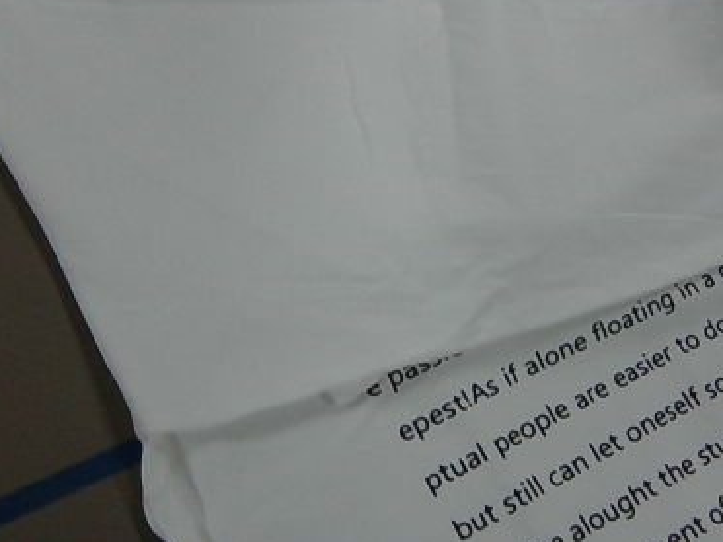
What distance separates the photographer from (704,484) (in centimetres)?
38.5

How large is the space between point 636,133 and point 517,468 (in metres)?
0.184

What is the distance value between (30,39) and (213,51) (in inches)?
3.26

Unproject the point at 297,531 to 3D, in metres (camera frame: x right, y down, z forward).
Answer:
(-0.024, 0.099, 0.352)

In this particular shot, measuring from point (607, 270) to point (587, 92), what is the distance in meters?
0.100

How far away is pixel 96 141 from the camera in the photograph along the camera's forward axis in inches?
15.89

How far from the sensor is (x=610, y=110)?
17.89 inches

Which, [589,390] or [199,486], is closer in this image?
[199,486]

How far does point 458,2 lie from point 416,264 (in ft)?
0.505

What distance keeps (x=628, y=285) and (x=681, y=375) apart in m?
0.046

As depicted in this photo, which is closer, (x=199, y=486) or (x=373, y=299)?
(x=199, y=486)

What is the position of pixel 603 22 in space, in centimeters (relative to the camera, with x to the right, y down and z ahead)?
(12.9, -13.3, 47.7)

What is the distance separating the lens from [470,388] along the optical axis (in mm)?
383

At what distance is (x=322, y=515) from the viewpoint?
35.6 cm

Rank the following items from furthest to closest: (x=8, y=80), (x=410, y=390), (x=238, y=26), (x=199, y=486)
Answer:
(x=238, y=26) > (x=8, y=80) > (x=410, y=390) > (x=199, y=486)

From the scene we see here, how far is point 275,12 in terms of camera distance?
1.458 ft

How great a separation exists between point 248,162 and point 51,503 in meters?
0.163

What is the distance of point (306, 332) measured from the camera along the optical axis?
0.382 m

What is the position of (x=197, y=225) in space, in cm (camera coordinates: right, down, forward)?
(-7.1, -2.0, 39.6)

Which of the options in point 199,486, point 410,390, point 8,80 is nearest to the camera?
point 199,486

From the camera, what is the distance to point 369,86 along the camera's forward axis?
0.437m

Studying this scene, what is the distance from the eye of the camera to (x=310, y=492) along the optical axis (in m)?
0.358
